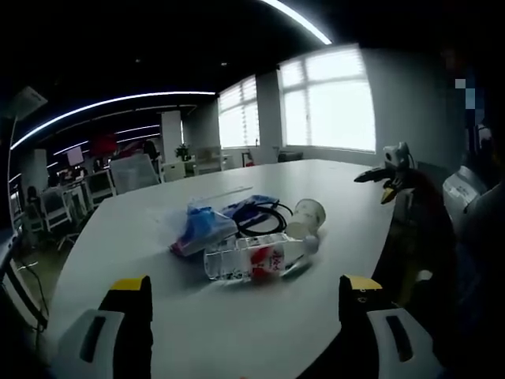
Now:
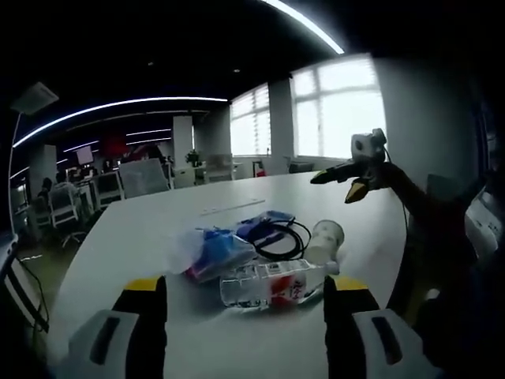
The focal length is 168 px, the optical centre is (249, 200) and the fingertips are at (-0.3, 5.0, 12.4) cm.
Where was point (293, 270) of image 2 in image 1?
[273, 242]
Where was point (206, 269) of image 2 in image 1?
[191, 243]
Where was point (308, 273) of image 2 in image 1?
[286, 245]
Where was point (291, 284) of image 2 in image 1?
[270, 255]
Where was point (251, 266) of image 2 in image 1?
[232, 239]
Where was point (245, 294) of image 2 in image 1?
[227, 266]
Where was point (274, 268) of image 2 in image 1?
[253, 240]
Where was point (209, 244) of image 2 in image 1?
[194, 219]
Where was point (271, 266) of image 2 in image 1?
[251, 239]
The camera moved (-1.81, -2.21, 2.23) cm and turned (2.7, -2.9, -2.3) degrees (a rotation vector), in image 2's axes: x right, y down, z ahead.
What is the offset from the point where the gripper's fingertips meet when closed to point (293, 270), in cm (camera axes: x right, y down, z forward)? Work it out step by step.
Match in image 1: (273, 242)
Lens distortion: too large to triangulate
Depth by eye ≈ 20.3 cm
Right of the camera ≈ 5.8 cm
Down from the camera ≈ 9.2 cm
From the fingertips = (right, down, depth) - fingertips = (5.8, 9.2, 20.3) - (-0.3, 5.0, 12.4) = (6.1, 4.2, 7.9) cm
Between the fingers? no
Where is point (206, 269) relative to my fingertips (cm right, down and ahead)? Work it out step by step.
Match in image 1: (191, 243)
Lens distortion: too large to triangulate
Depth by eye ≈ 19.6 cm
Right of the camera ≈ -5.6 cm
Down from the camera ≈ 8.8 cm
From the fingertips = (right, down, depth) - fingertips = (-5.6, 8.8, 19.6) - (-0.3, 5.0, 12.4) = (-5.3, 3.8, 7.2) cm
Between the fingers? no
